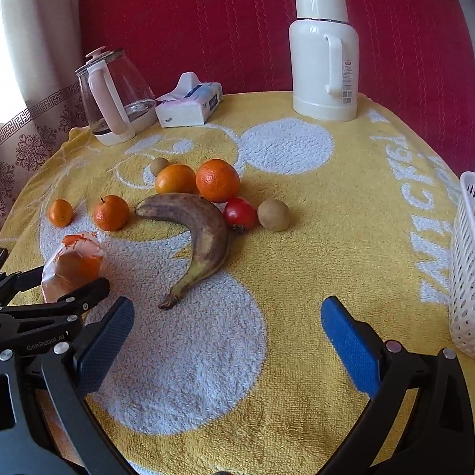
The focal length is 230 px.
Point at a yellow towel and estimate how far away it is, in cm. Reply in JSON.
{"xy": [235, 379], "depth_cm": 12.5}
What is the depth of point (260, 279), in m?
0.171
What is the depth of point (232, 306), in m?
0.160
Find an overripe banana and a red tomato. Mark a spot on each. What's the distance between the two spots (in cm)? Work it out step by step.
Overripe banana: pixel (191, 211), depth ≈ 19.6 cm
Red tomato: pixel (239, 213), depth ≈ 19.1 cm
Gap across the image ≈ 4.1 cm
Depth gap = 19.6 − 19.1 = 0.5 cm
Straight-line distance = √(gap across the image² + depth gap²) = √(4.1² + 0.5²) = 4.1 cm
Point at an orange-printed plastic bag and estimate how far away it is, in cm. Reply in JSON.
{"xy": [75, 263], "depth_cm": 16.3}
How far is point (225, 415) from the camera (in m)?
0.109
